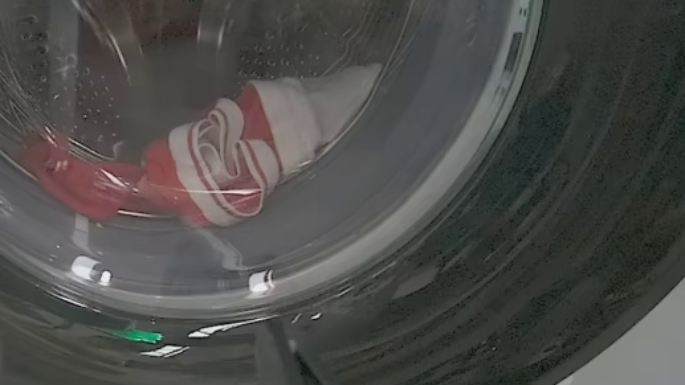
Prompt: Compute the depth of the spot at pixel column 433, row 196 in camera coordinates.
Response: 36.7 cm

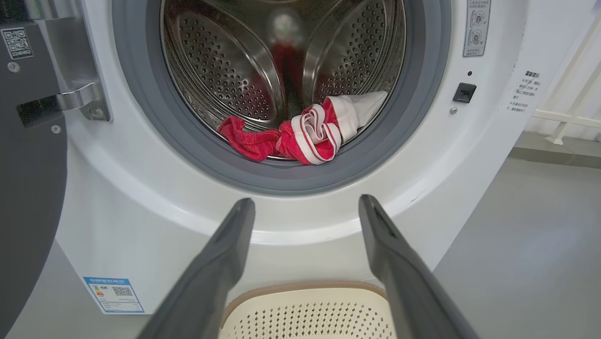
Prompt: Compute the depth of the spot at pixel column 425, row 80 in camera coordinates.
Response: 26.9 cm

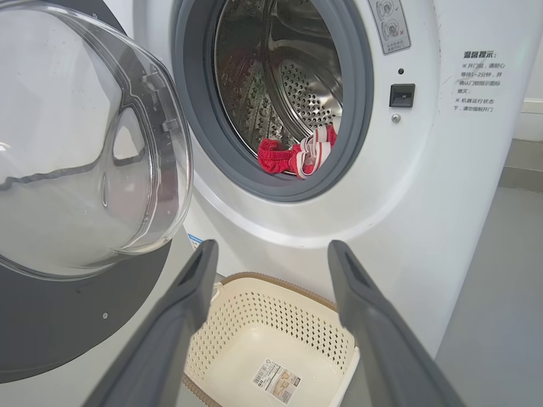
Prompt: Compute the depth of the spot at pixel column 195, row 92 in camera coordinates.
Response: 45.3 cm

